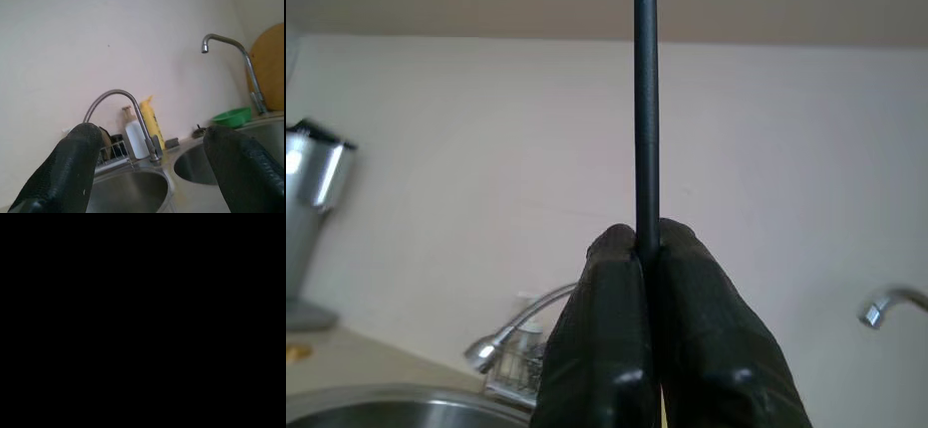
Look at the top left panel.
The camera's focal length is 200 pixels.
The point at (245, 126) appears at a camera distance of 68.6 cm.
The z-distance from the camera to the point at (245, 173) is 6.8 cm.
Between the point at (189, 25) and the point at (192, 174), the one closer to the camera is the point at (192, 174).
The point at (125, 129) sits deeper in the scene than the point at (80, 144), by 66.2 cm.
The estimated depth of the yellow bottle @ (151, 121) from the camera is 71.5 cm.
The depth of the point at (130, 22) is 80.8 cm.
